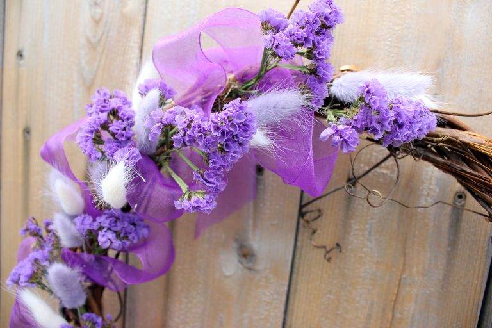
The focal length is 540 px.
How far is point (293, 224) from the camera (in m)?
0.467
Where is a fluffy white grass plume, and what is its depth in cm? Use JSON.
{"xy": [390, 84], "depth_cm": 38.8}
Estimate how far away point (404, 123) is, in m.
0.355
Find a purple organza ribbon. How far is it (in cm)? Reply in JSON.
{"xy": [212, 81], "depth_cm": 41.0}
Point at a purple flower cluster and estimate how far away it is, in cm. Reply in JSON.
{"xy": [381, 120], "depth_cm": 35.5}
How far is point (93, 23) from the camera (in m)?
0.492
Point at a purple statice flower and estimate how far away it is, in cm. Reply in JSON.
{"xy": [211, 145], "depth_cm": 35.2}
